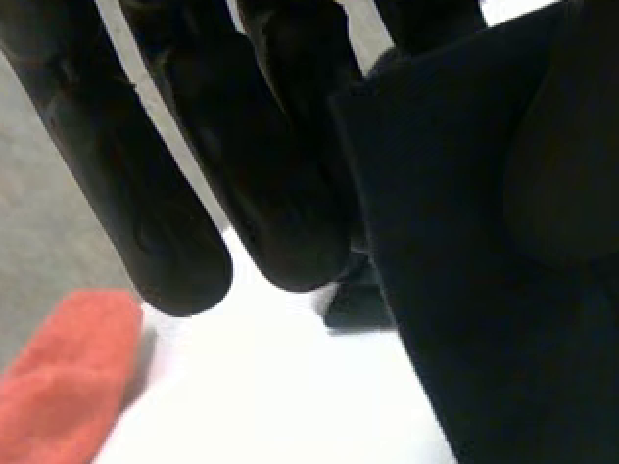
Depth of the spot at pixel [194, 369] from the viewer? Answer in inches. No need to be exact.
19
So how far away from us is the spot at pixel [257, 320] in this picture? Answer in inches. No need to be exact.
19
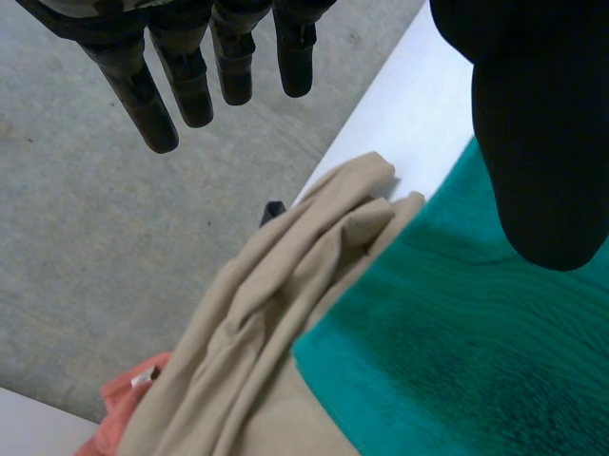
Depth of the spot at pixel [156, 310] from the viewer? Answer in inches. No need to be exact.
24
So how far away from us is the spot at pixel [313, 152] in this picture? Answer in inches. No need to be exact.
26
